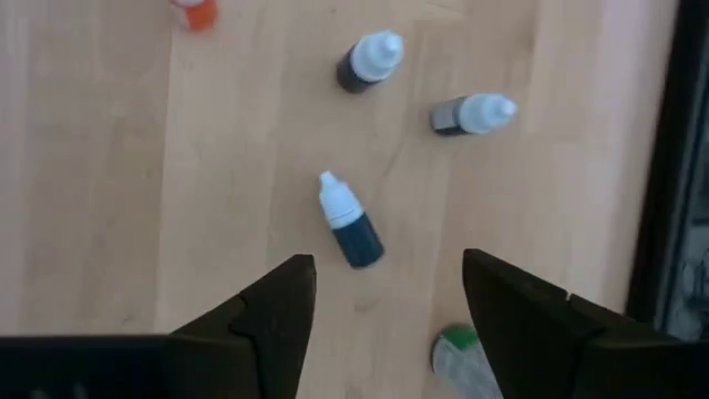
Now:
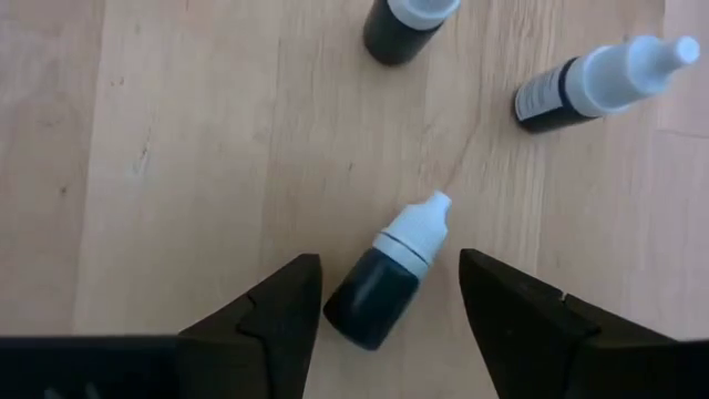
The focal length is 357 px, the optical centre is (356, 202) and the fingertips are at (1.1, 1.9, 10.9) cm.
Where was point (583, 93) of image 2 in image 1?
[464, 122]
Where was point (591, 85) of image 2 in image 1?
[468, 118]
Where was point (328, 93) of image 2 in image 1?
[313, 109]
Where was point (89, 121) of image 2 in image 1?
[163, 127]
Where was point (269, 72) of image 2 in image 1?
[276, 94]
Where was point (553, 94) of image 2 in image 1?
[450, 119]
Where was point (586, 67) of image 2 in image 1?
[464, 109]
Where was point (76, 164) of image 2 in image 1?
[156, 156]
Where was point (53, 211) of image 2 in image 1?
[143, 187]
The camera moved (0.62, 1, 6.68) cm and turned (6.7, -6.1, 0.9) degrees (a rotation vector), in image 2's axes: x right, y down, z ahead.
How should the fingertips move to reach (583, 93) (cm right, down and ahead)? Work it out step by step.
In image 1: (464, 122)
Lens distortion: small
Without the rotation = (464, 122) rotated by (-6.7, 6.1, -0.9) degrees = (503, 161)
Shift in x = 503 − 583 = -80 px
Pixels from centre = 503 − 356 = 147 px
Depth = (focal length × move right − pixels from centre × move ahead) ÷ shift = (357 × 0.62 − 147 × 6.68) ÷ (-80) = (221.34 − 981.96) ÷ (-80) = -760.62 ÷ (-80) = 9.5 cm
Right of the camera = (x − centre x) × depth ÷ focal length = (583 − 356) × 9.5 ÷ 357 = 6.0 cm
Down from the camera = (y − centre y) × depth ÷ focal length = (93 − 202) × 9.5 ÷ 357 = -2.9 cm
Offset = (right, down, depth) − fingertips = (6.0, -2.9, 9.5) − (1.1, 1.9, 10.9) = (4.9, -4.8, -1.4) cm
Would closing now pinch that exact spot? no
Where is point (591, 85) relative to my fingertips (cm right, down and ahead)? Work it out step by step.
In image 1: (468, 118)
Lens distortion: small
Without the rotation = (468, 118) rotated by (-6.7, 6.1, -0.9) degrees = (507, 157)
Shift in x = 507 − 591 = -84 px
Pixels from centre = 507 − 356 = 151 px
Depth = (focal length × move right − pixels from centre × move ahead) ÷ shift = (357 × 0.62 − 151 × 6.68) ÷ (-84) = (221.34 − 1008.68) ÷ (-84) = -787.34 ÷ (-84) = 9.4 cm
Right of the camera = (x − centre x) × depth ÷ focal length = (591 − 356) × 9.4 ÷ 357 = 6.2 cm
Down from the camera = (y − centre y) × depth ÷ focal length = (85 − 202) × 9.4 ÷ 357 = -3.1 cm
Offset = (right, down, depth) − fingertips = (6.2, -3.1, 9.4) − (1.1, 1.9, 10.9) = (5.1, -5.0, -1.5) cm
Would closing now pinch that exact spot? no
